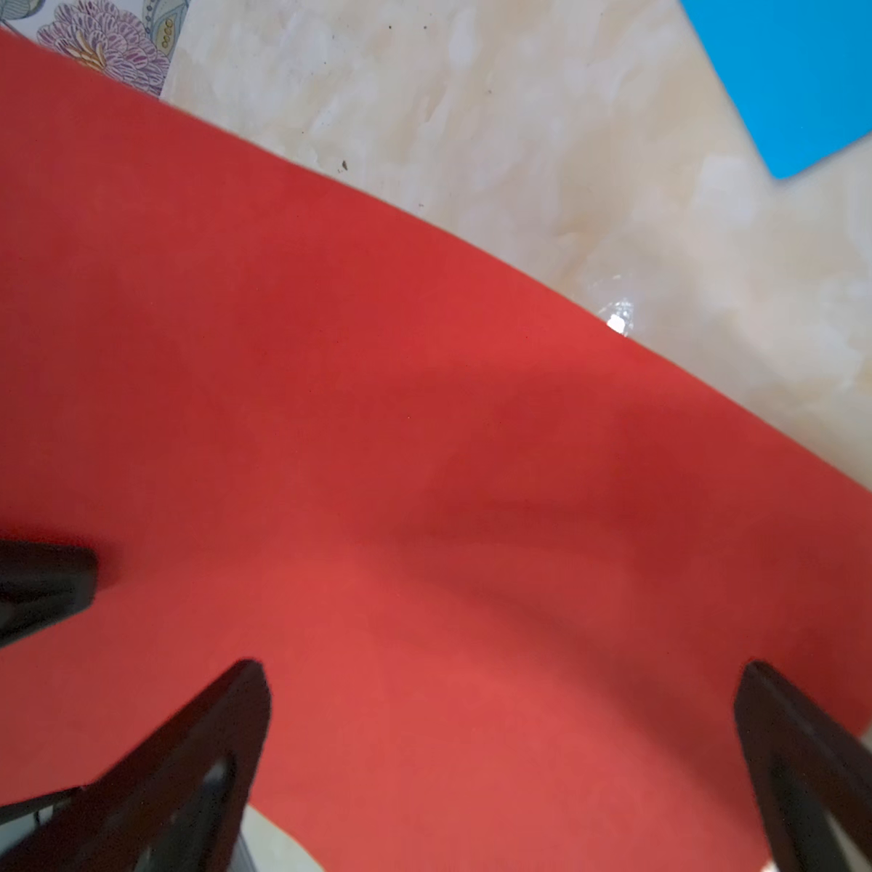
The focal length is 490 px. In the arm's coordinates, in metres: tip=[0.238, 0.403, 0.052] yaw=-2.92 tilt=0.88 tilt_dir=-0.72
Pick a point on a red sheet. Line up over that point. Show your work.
Red sheet: pixel (563, 604)
Spot straight below the gripper: (586, 664)
Error right in the picture ≈ -0.005 m
Error up in the picture ≈ 0.013 m
Picture right, in the arm's axes = (cos(yaw), sin(yaw)) = (cos(-2.92), sin(-2.92)) = (-0.976, -0.220)
Picture up, in the arm's axes = (-sin(yaw), cos(yaw)) = (0.220, -0.976)
Move = error right * picture right + error up * picture up = -0.005 * (-0.976, -0.220) + 0.013 * (0.220, -0.976) = (0.008, -0.012) m
Goal = tip + move = (0.238, 0.403) + (0.008, -0.012) = (0.246, 0.391) m
Length of the move = sqrt(0.008^2 + (-0.012)^2) = 0.014 m
Lined up to begin with (within 0.02 m)? 0.014 < 0.02, so yes
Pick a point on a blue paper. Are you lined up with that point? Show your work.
Blue paper: pixel (825, 67)
Spot straight below the gripper: (586, 664)
Error right in the picture ≈ 0.065 m
Error up in the picture ≈ 0.130 m
Picture right, in the arm's axes = (cos(yaw), sin(yaw)) = (cos(-2.92), sin(-2.92)) = (-0.976, -0.220)
Picture up, in the arm's axes = (-sin(yaw), cos(yaw)) = (0.220, -0.976)
Move = error right * picture right + error up * picture up = 0.065 * (-0.976, -0.220) + 0.130 * (0.220, -0.976) = (-0.035, -0.141) m
Goal = tip + move = (0.238, 0.403) + (-0.035, -0.141) = (0.203, 0.262) m
Length of the move = sqrt((-0.035)^2 + (-0.141)^2) = 0.145 m
Lined up (within 0.02 m)? 0.145 >= 0.02, so no
